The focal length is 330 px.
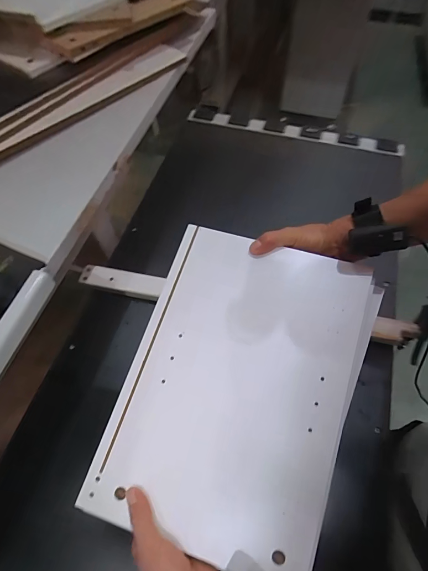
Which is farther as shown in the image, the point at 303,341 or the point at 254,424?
the point at 303,341

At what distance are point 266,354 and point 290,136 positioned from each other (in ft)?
2.440

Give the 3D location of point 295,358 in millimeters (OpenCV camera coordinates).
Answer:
(107, 98, 419)

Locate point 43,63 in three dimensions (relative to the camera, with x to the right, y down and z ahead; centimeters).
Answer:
(-35.4, -45.5, 76.2)

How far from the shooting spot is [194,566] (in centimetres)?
32.8

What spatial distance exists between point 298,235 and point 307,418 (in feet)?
0.813

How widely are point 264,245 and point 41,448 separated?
671mm

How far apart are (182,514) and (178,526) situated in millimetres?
12

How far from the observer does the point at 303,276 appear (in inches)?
18.08

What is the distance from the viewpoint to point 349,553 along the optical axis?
43.5cm

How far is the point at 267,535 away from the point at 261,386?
0.538 ft

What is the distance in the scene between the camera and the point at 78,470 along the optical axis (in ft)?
2.389

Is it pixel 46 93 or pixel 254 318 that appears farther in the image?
pixel 46 93

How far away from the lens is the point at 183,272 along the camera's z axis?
1.527 ft

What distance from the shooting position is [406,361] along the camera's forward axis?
672mm

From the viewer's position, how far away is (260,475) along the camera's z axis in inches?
14.31

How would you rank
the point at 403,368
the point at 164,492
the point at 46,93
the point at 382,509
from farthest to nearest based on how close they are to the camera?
the point at 46,93 > the point at 403,368 > the point at 382,509 > the point at 164,492

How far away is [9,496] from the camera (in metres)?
0.641

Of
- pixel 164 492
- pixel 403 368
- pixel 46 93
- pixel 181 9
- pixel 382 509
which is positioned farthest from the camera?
pixel 181 9

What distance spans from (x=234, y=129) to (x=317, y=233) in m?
0.631

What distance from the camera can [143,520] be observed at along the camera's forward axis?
34.5 centimetres

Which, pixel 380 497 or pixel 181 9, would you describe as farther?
pixel 181 9

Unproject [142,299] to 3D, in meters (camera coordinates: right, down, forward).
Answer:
(-0.141, 0.034, 0.671)
